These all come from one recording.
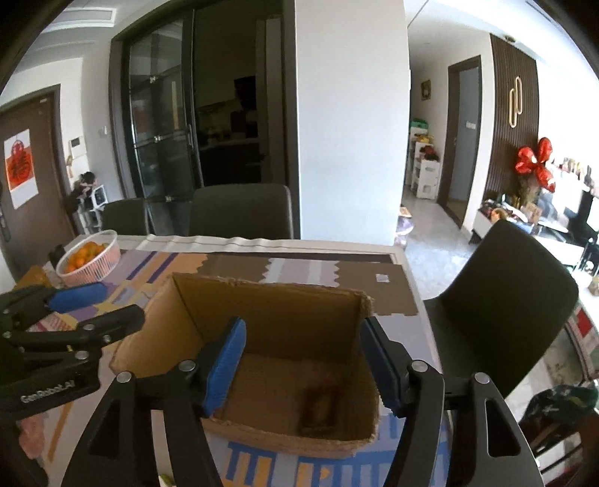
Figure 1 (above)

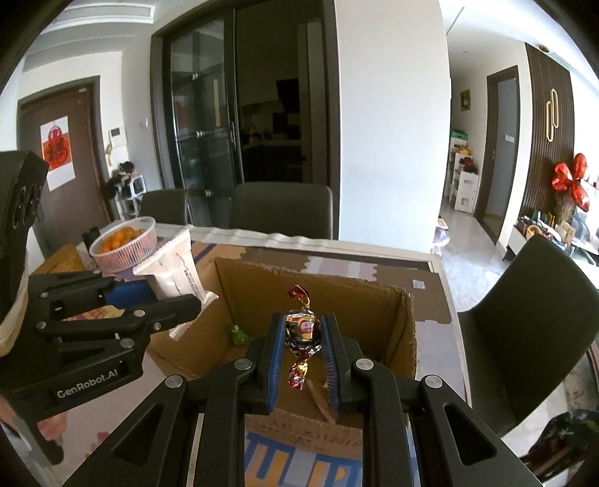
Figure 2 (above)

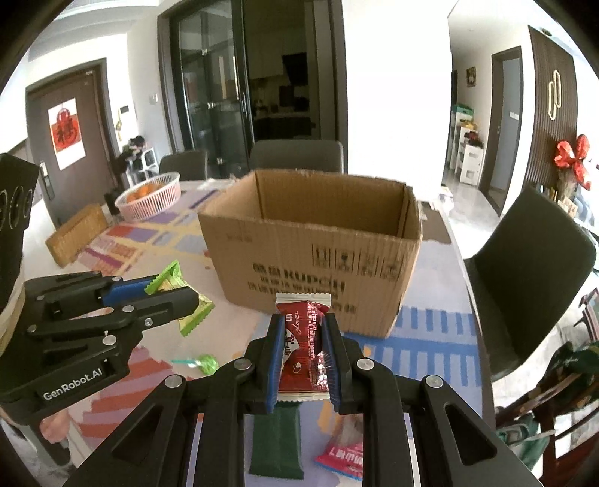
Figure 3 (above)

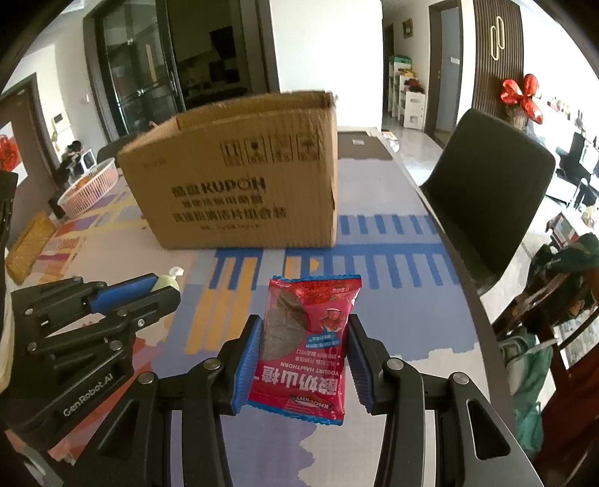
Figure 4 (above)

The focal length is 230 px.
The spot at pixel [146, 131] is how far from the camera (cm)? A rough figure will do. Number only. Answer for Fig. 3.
163
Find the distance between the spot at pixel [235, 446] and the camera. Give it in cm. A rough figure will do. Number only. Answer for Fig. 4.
13
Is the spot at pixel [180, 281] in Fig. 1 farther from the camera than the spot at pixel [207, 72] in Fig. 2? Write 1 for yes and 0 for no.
0
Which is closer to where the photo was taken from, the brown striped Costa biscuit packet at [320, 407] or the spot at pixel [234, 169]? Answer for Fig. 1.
brown striped Costa biscuit packet at [320, 407]
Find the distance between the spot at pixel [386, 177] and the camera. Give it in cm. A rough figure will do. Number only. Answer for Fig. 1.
119
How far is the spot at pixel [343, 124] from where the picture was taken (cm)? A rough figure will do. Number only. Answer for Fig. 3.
118
